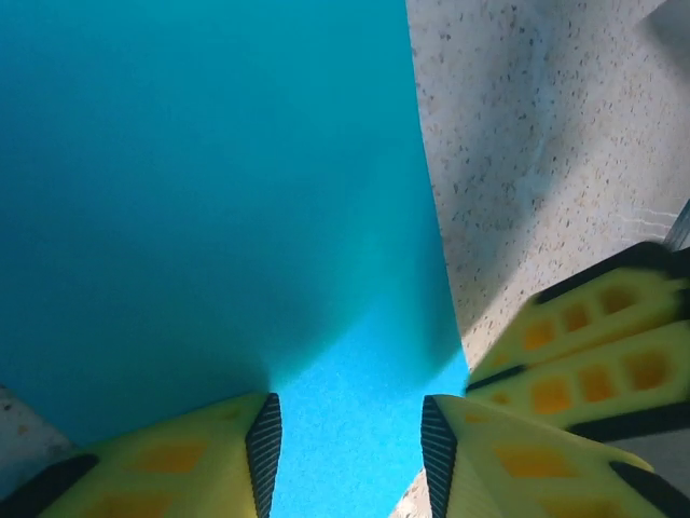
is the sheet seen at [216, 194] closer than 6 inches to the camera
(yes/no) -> yes
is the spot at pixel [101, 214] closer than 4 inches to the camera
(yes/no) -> yes
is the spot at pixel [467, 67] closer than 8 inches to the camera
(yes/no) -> yes
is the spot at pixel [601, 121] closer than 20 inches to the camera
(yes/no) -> yes
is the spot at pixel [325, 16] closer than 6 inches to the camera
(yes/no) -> yes
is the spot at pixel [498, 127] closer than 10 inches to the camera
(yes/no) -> yes
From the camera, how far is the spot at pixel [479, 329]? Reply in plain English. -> Around 6.4 inches.
